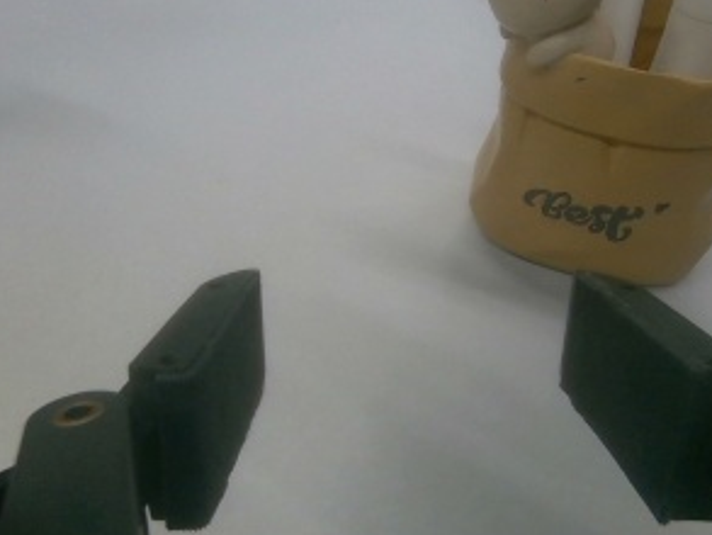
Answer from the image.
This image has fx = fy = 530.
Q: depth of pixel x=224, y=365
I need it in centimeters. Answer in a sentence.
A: Seen from the camera, pixel x=224, y=365 lies at a depth of 7.8 centimeters.
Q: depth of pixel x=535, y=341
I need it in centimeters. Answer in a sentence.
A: Seen from the camera, pixel x=535, y=341 lies at a depth of 16.9 centimeters.
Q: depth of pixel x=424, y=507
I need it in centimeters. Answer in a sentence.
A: Seen from the camera, pixel x=424, y=507 lies at a depth of 13.9 centimeters.
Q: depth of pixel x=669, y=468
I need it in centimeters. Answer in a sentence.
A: Seen from the camera, pixel x=669, y=468 lies at a depth of 7.0 centimeters.
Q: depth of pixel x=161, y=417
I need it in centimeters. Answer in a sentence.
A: Seen from the camera, pixel x=161, y=417 lies at a depth of 6.7 centimeters.
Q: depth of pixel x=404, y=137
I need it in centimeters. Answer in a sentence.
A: Seen from the camera, pixel x=404, y=137 lies at a depth of 25.0 centimeters.
